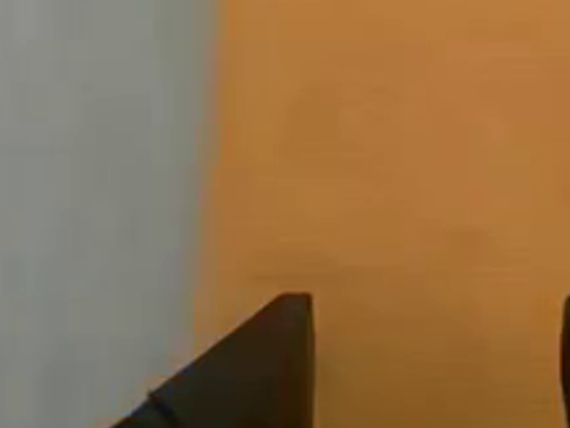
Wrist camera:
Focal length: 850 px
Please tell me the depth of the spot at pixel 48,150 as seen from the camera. 147 millimeters
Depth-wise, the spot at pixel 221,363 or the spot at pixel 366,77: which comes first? the spot at pixel 221,363
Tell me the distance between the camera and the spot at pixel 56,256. 144 millimeters
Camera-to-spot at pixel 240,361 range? 85 millimeters
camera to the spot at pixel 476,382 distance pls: 128 millimeters
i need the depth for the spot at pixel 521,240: 130 millimeters
